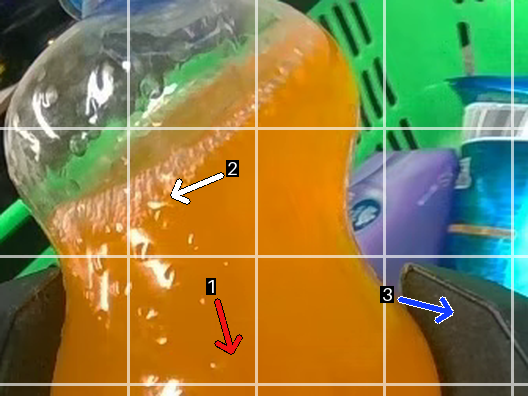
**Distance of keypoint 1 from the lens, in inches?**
3.2

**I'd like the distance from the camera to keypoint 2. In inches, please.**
3.4

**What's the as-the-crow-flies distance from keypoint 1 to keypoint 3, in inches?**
1.2

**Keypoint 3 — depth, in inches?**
3.5

